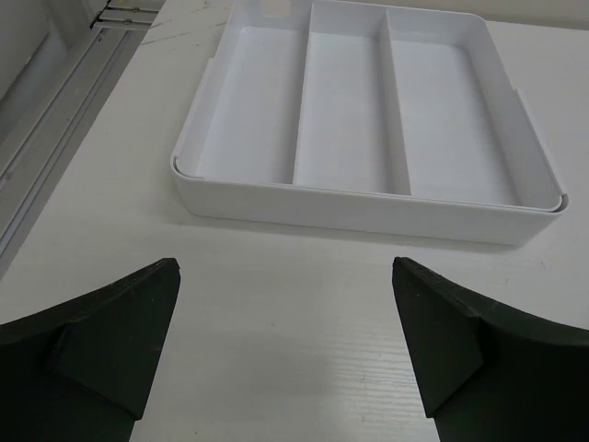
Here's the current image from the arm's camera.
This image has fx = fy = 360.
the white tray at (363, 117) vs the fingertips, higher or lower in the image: higher
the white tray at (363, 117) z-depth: 32.8 centimetres
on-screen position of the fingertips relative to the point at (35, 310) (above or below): above
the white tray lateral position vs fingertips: right: 6.7 centimetres
